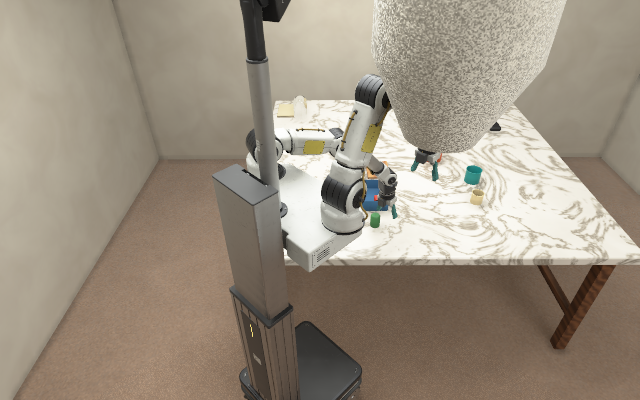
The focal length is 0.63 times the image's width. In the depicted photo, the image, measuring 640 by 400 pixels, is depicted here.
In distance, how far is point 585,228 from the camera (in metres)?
1.820

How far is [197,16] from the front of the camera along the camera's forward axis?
9.997 ft

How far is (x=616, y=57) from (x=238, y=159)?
3.242 meters

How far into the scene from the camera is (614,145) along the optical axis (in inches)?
140.39

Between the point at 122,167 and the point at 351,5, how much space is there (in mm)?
2119

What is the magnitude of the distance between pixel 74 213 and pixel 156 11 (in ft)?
5.248

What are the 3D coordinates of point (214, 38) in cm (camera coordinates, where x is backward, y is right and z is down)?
(-314.3, -81.6, -124.9)

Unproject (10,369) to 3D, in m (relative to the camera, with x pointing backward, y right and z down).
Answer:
(-2.016, -1.536, 0.841)

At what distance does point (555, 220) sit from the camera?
1.866 meters

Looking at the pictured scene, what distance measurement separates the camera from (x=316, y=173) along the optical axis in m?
2.199

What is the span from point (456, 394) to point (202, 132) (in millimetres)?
2845

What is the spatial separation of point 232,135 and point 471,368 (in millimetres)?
2641

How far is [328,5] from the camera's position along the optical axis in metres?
2.992

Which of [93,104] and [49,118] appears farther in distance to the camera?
[93,104]

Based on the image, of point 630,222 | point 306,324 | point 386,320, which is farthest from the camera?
point 630,222

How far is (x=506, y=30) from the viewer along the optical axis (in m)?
0.681

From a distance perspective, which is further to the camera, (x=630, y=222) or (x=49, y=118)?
(x=630, y=222)

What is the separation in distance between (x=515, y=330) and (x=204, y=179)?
2.621 metres

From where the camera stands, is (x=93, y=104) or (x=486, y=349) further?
(x=93, y=104)

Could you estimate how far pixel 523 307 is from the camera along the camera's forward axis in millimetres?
2430

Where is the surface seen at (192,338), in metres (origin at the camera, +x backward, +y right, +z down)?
(-2.292, -0.719, 0.781)

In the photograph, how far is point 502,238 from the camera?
1.776m

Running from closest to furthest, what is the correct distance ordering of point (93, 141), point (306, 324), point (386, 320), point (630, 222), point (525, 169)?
1. point (306, 324)
2. point (525, 169)
3. point (386, 320)
4. point (93, 141)
5. point (630, 222)
